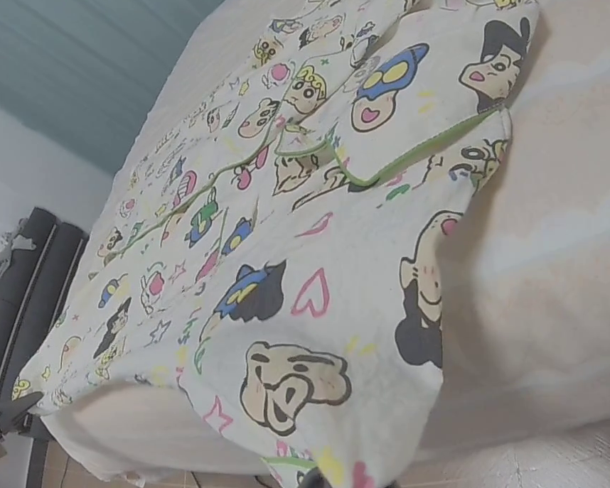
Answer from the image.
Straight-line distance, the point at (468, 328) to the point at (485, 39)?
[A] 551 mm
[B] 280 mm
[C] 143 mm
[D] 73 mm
[C]
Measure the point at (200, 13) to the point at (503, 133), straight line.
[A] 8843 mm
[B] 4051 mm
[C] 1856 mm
[C]
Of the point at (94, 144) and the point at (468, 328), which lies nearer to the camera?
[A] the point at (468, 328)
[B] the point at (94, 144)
[A]
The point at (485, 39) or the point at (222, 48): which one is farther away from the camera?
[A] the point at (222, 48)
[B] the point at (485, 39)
[A]
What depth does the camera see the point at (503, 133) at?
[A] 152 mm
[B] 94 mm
[A]
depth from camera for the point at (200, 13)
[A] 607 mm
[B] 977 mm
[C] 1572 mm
[C]
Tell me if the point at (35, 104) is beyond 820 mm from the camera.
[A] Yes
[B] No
[A]
